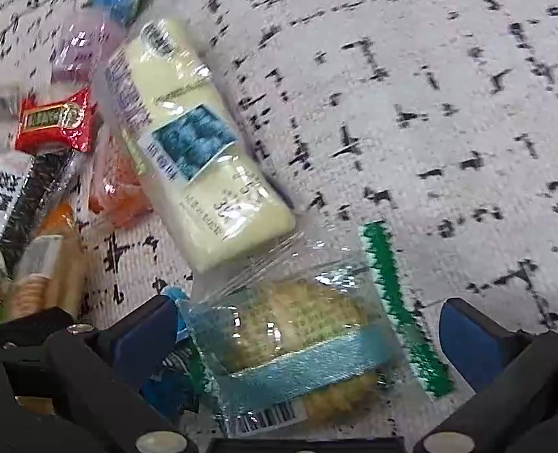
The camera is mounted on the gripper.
> Give me the depth of pixel x=229, y=67.
a) 21.4 cm
b) 11.1 cm
c) 41.1 cm
a
> How far does pixel x=285, y=165 lie from the point of view of this shot?
a) 18.8 cm
b) 38.1 cm
a
> Please report the distance between the lens and pixel x=407, y=209.
a) 23.6 cm
b) 34.2 cm
c) 49.7 cm
d) 16.2 cm
d
> What distance separates pixel x=498, y=12 from the camera?
a) 37.2 cm
b) 17.0 cm
c) 177.8 cm
d) 81.3 cm
b
> Report the point-to-point distance between pixel x=46, y=164 and pixel x=285, y=165.
a) 22.0 cm
b) 3.9 cm
c) 6.9 cm
d) 12.4 cm
d
> Pixel x=498, y=12 is how far from pixel x=79, y=176?
a) 38.4 cm
b) 21.1 cm
b
> Q: distance between pixel x=229, y=67 and pixel x=2, y=245?
a) 20.6 cm
b) 14.1 cm
b
> Need depth of pixel x=46, y=164 from the camera.
a) 13.7 cm
b) 22.3 cm
b
